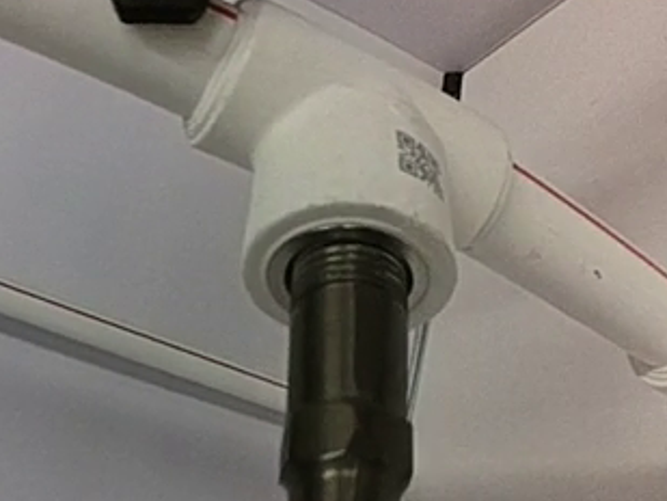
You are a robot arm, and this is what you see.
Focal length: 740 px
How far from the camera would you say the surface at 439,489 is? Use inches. About 22.0 inches.
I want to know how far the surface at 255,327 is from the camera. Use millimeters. About 640 millimeters.
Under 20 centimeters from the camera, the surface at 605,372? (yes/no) No.
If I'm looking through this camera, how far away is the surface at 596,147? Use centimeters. About 54.5 centimeters.
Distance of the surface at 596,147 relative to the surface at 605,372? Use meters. About 0.181 meters.
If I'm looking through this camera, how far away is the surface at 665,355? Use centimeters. About 18.6 centimeters.
